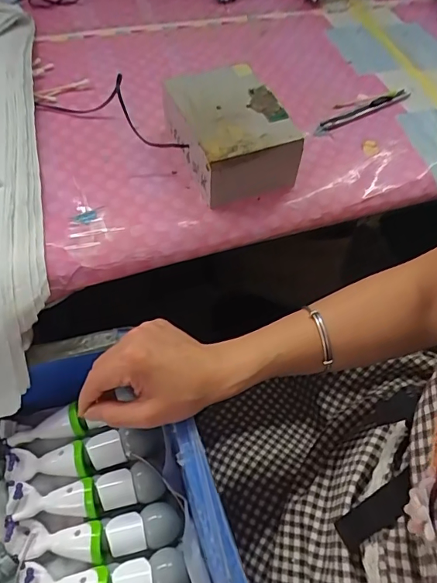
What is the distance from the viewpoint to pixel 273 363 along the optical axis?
37.8cm

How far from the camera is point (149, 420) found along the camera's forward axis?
0.35 metres

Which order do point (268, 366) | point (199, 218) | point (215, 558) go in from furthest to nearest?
point (199, 218), point (268, 366), point (215, 558)

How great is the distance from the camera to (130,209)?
0.41 metres

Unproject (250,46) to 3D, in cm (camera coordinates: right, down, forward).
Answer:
(4.1, -31.0, 57.6)

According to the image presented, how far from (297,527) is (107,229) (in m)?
0.32

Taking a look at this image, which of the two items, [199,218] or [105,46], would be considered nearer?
[199,218]

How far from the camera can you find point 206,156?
1.251 ft

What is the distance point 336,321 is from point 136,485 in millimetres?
226

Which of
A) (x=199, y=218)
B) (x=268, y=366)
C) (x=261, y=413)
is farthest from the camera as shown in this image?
(x=261, y=413)

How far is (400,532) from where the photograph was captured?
0.34 meters

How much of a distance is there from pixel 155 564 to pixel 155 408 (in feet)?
0.44

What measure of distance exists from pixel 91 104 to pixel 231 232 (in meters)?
0.22

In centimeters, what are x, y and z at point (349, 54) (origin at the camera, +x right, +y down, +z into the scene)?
(16.5, -29.8, 57.3)

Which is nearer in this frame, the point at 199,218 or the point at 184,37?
the point at 199,218

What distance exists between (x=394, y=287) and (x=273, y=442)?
0.782 ft

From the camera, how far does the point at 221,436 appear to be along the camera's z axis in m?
0.54

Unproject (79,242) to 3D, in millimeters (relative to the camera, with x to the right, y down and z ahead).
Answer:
(-120, -42, 393)

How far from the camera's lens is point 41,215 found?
400mm

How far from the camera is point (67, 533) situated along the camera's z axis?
38.6 cm

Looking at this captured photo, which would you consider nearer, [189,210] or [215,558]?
[215,558]

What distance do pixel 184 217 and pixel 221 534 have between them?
263 millimetres

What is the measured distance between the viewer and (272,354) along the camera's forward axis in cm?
37.8
